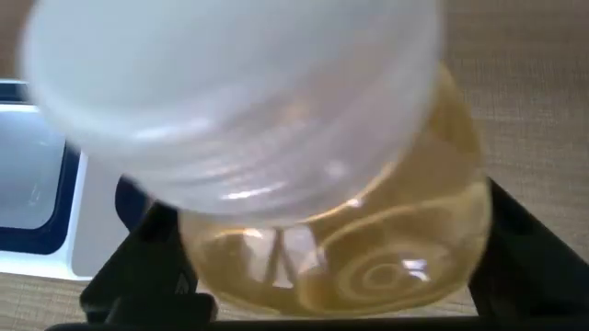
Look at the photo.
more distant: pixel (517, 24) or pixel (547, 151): Pixel (517, 24)
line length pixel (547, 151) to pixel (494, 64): 7.1 cm
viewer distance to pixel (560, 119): 20.2 cm
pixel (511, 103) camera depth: 20.9 cm
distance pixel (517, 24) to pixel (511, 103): 6.9 cm
